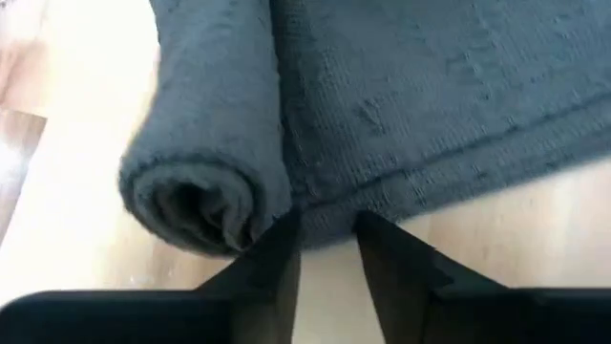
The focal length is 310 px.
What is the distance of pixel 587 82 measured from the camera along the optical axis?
0.353 ft

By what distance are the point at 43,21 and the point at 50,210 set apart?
0.096 m

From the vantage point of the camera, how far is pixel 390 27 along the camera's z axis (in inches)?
4.67

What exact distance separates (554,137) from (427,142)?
43mm

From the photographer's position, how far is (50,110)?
0.468ft

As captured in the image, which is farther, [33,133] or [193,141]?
[33,133]

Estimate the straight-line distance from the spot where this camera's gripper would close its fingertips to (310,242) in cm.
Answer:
1.1

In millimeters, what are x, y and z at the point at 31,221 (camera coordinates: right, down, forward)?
(-120, 21, 133)

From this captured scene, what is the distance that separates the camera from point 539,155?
0.349 ft

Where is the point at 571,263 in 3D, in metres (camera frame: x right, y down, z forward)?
(0.091, 0.031, 0.105)

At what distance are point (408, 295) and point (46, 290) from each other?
0.473ft

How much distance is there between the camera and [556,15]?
0.379 feet

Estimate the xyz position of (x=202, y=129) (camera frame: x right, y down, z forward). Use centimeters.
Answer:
(-2.7, -1.1, 7.9)

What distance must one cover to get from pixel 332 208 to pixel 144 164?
0.202ft

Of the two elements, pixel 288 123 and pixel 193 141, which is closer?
pixel 193 141

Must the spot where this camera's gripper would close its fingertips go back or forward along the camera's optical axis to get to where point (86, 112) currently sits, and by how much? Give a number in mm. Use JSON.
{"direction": "forward", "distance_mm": 31}

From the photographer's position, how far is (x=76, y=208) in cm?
13.2

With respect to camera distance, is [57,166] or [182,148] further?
[57,166]

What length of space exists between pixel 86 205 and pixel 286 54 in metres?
0.106

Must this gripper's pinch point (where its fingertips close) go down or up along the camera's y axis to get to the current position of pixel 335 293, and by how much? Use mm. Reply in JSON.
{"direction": "down", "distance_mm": 25}

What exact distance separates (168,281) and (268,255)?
0.238ft

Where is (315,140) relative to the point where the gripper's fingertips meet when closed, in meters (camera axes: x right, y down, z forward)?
(-0.007, -0.030, 0.005)

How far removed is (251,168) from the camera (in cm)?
8.2

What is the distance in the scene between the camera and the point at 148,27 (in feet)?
0.475

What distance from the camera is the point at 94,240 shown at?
0.129 m
